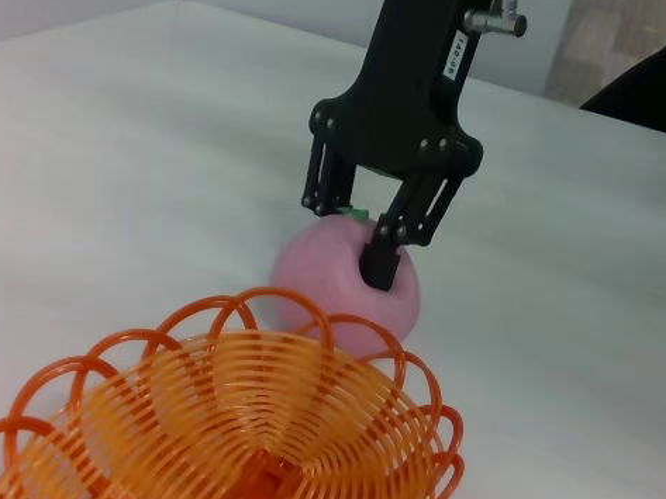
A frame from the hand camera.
Is the spot at pixel 128,70 at less than 30cm from the camera? No
how far away is the spot at pixel 425,413 from the spot at pixel 624,148
Reply in plain English. It comes to 48.1cm.
At what distance from the camera does the spot at pixel 427,183 appear? Reply in plain English. About 34.9cm from the camera.
depth from camera for the spot at pixel 425,413
Reply in plain English. 32.1cm.
